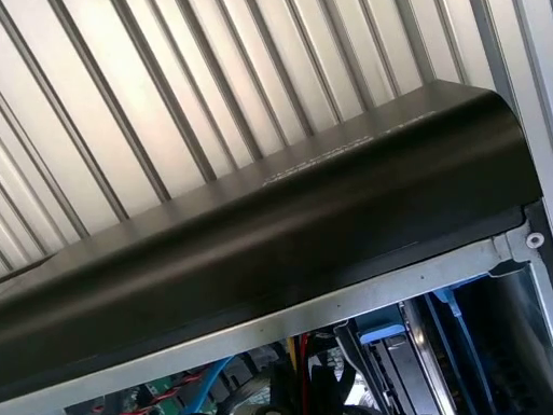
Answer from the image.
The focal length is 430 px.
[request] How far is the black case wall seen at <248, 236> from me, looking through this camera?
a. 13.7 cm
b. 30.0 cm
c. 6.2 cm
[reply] a
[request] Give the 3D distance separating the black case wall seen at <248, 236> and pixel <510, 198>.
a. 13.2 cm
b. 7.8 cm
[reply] b
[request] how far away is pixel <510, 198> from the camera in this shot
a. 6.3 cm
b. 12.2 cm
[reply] b
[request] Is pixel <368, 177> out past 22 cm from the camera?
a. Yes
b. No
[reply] b
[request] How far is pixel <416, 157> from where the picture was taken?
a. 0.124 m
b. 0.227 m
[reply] a
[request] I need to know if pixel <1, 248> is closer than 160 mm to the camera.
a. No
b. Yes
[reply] a
